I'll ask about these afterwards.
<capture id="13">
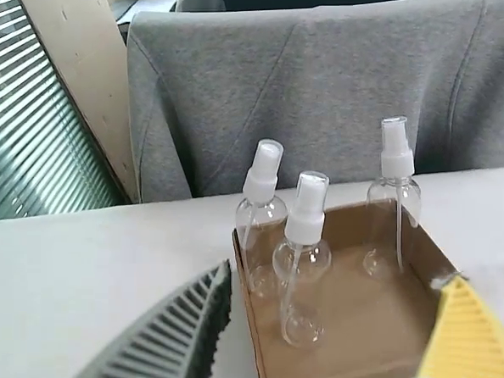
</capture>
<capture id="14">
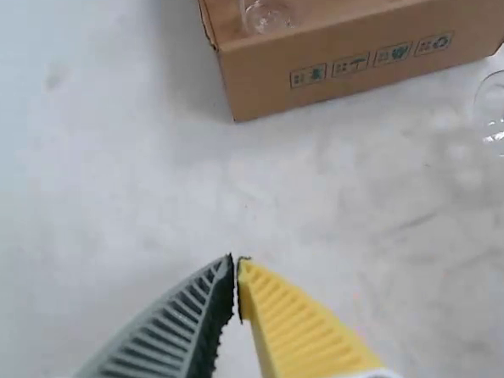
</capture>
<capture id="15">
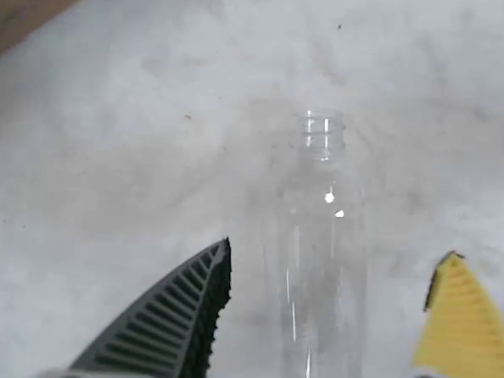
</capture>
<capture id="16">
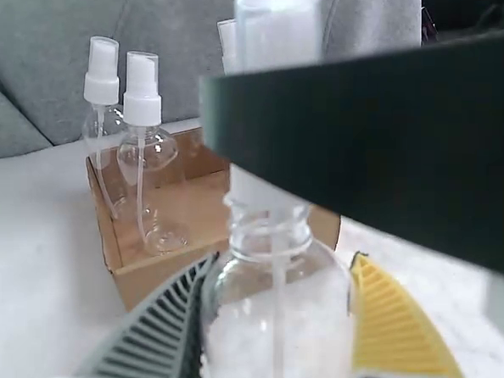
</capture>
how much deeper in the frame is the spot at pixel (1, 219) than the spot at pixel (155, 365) 335 millimeters
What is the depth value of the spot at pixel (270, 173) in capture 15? 170 millimeters
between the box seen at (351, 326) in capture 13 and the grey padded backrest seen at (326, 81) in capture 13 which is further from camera the grey padded backrest
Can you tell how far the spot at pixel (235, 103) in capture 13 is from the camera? 448 millimeters
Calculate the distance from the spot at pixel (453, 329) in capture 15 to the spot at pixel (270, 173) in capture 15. 99 millimeters
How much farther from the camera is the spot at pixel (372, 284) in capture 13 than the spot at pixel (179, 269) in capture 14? 153 millimeters
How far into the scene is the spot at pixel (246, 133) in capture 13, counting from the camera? 476 millimeters
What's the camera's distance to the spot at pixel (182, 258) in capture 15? 191 millimeters
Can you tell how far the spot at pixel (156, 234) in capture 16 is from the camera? 356 millimeters
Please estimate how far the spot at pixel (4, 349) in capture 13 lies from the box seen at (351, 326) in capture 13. 317 millimeters
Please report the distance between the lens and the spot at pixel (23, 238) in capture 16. 387 millimeters
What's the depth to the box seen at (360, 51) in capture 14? 201 millimeters
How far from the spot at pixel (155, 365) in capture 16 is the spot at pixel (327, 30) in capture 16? 476 millimeters
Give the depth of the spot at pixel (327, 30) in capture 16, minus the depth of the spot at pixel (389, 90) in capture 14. 255 millimeters
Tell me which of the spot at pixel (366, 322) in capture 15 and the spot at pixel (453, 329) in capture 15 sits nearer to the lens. the spot at pixel (453, 329) in capture 15
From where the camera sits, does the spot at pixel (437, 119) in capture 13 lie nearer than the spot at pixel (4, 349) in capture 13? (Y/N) N
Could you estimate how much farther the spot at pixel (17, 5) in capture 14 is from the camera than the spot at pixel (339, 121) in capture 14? 101 millimeters
